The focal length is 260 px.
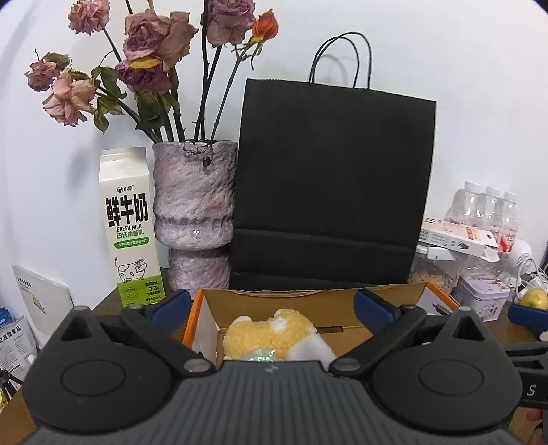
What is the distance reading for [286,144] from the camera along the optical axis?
30.0 centimetres

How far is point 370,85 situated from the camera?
35.4cm

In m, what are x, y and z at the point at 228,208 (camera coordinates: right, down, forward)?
(-0.060, -0.026, 0.346)

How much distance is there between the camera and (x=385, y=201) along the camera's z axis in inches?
11.78

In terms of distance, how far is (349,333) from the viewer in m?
0.321

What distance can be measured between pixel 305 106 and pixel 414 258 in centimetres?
26.5

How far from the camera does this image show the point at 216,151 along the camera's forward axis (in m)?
0.306

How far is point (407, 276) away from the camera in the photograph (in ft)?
1.059

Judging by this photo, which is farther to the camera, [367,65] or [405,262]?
[367,65]

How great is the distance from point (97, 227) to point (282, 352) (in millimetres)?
501

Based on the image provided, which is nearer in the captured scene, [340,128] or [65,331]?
[65,331]

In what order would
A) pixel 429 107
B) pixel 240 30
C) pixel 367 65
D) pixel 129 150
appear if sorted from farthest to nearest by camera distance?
pixel 367 65 → pixel 129 150 → pixel 429 107 → pixel 240 30

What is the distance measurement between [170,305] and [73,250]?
631mm

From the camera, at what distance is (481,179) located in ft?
1.222

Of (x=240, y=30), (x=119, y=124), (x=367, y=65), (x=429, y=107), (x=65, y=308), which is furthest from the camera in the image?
(x=65, y=308)

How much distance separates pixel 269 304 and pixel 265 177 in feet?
0.518

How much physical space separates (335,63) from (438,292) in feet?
1.271

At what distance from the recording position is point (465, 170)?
37.4cm

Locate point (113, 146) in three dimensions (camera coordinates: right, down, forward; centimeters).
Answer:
(-32.2, -16.6, 42.8)

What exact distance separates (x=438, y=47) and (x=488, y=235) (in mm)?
346

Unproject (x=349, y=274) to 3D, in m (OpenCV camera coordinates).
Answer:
(0.104, 0.062, 0.334)

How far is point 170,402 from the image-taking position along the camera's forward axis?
0.043 metres

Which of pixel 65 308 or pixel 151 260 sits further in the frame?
pixel 65 308
